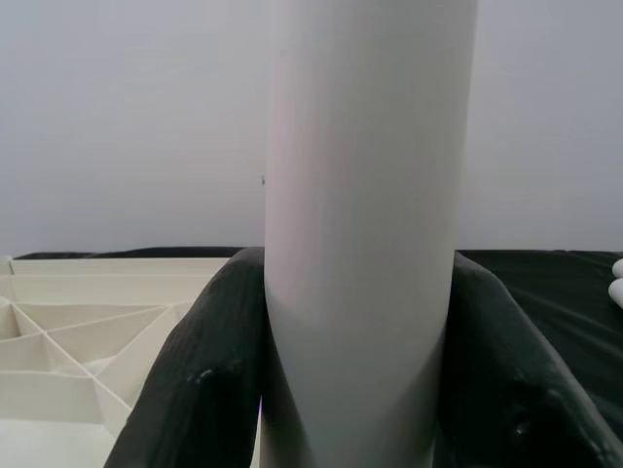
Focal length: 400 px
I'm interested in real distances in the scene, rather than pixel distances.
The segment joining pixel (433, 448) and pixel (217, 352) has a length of 1.8 inches.
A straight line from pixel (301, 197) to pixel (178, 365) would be 1.2 inches long.
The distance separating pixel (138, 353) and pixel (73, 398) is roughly 1.7 inches.
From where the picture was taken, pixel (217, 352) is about 2.2 inches away.
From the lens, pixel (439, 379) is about 2.7 inches away.
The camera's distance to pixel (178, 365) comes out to 2.3 inches.
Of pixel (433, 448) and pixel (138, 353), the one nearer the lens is pixel (433, 448).
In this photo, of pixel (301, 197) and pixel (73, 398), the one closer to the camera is pixel (301, 197).
